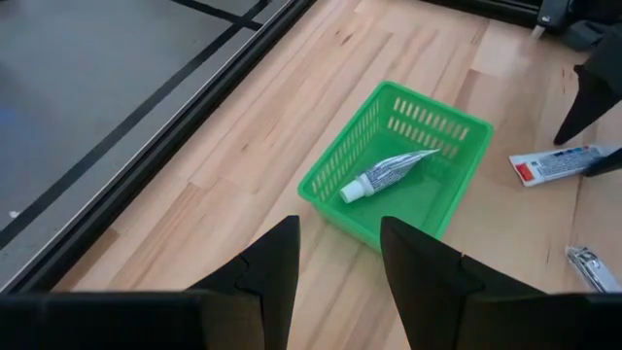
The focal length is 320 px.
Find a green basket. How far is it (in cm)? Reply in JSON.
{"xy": [402, 122], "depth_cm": 32.3}
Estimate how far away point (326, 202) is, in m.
0.300
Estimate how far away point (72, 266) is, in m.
0.283
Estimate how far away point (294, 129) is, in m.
0.358
